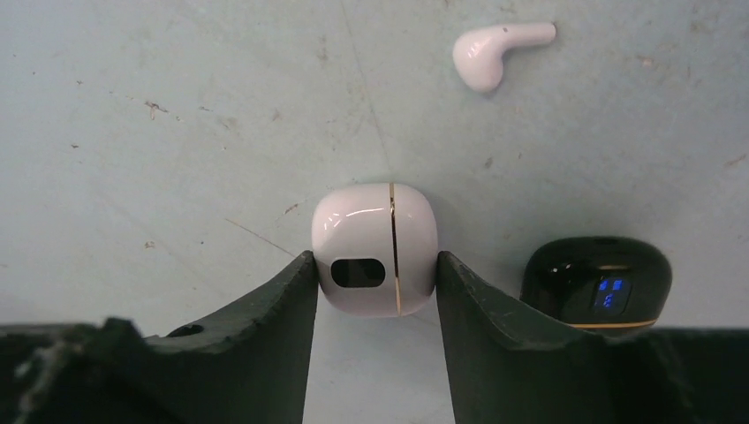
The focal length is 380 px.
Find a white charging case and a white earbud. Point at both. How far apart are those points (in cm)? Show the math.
White charging case: pixel (373, 220), depth ≈ 12.7 cm
White earbud: pixel (482, 44), depth ≈ 10.9 cm
Difference in the image plane ≈ 6.0 cm
Depth difference = 12.7 - 10.9 = 1.8 cm
Total distance = sqrt(difference in the image plane^2 + depth difference^2) = sqrt(6.0^2 + 1.8^2) = 6.3 cm
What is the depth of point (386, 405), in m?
0.203
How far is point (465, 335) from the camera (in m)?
0.092
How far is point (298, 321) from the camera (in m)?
0.106
